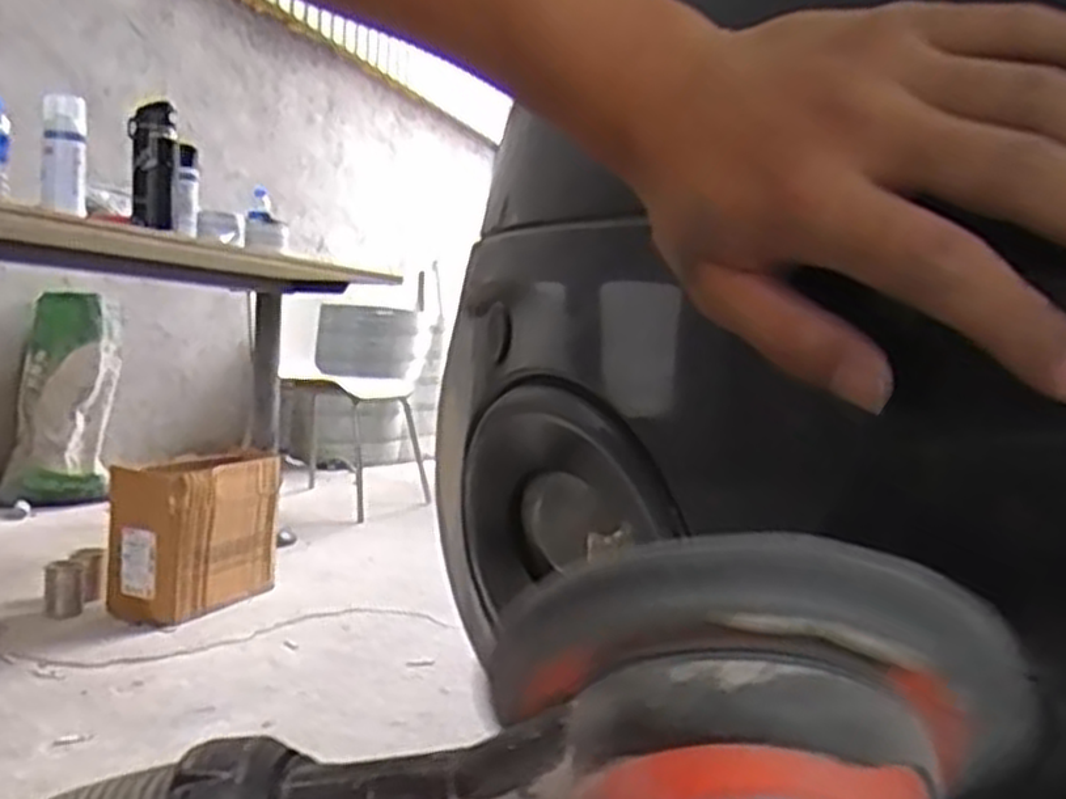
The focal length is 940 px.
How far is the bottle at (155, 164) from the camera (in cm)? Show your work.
Edges: (151, 101), (156, 229)
Real size: about 23.1 cm
Size in pixels = sqrt((156 - 151)^2 + (229 - 101)^2) = 128 px
Depth = focal length * real size / size in pixels = 940 * 23.1 / 128 = 169.6 cm
